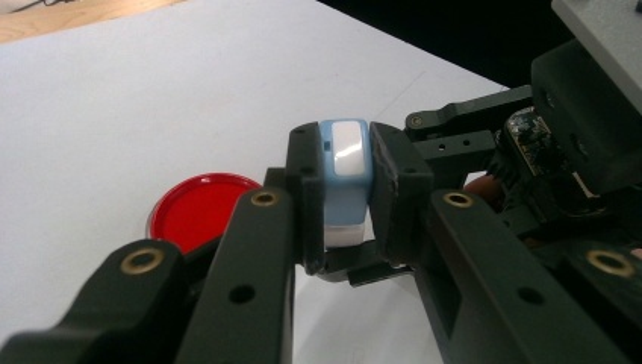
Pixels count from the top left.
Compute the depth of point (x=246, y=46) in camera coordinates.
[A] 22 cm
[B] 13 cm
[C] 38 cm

[C] 38 cm

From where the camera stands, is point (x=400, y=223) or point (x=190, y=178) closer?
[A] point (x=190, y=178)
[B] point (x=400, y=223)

[B] point (x=400, y=223)

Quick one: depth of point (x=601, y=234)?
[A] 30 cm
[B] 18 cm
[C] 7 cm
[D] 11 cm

[D] 11 cm

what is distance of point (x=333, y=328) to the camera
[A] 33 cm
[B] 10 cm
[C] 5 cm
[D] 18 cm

[D] 18 cm

